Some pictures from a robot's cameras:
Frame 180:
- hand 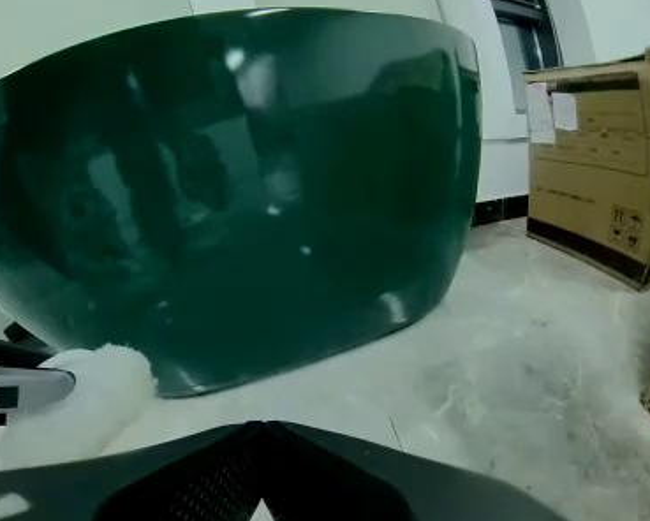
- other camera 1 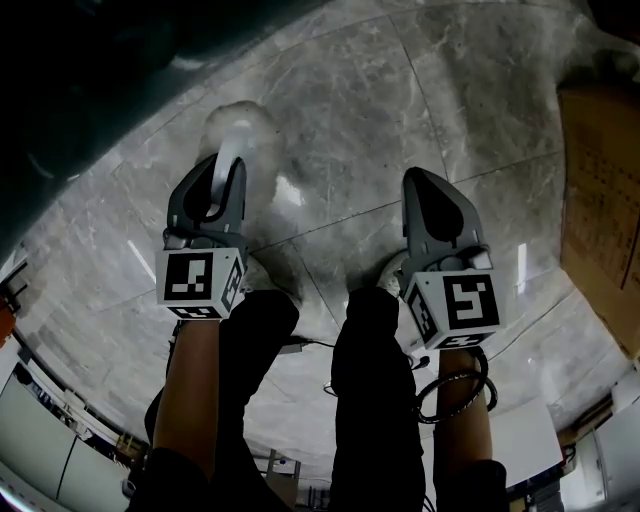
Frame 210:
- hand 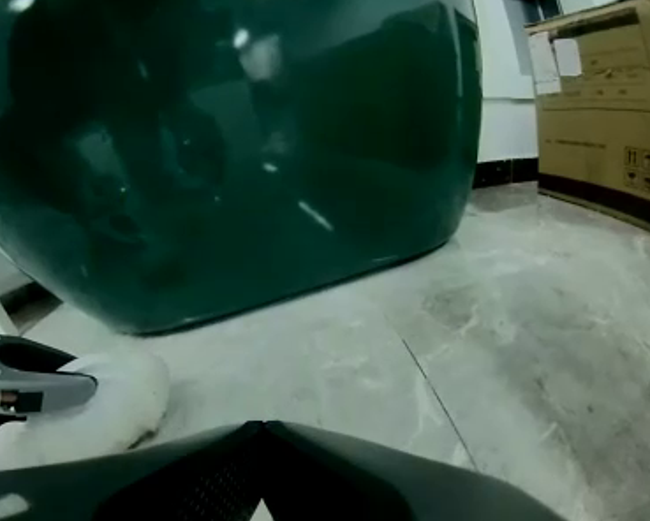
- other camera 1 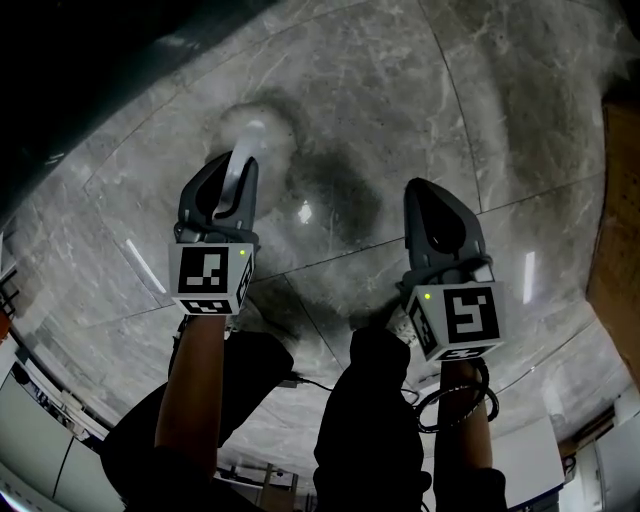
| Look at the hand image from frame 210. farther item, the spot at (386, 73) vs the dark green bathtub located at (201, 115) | the spot at (386, 73) |
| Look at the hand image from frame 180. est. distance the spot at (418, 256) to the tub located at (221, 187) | 0.314 meters |
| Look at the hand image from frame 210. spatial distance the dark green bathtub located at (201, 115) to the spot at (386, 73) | 0.228 meters |
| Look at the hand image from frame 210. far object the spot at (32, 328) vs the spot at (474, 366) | the spot at (32, 328) |
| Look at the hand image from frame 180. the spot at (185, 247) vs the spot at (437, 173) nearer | the spot at (185, 247) |
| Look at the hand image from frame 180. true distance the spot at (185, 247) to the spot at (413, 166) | 0.309 meters |
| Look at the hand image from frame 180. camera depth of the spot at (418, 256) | 0.431 meters |
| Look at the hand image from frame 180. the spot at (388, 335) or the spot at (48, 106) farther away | the spot at (388, 335) |
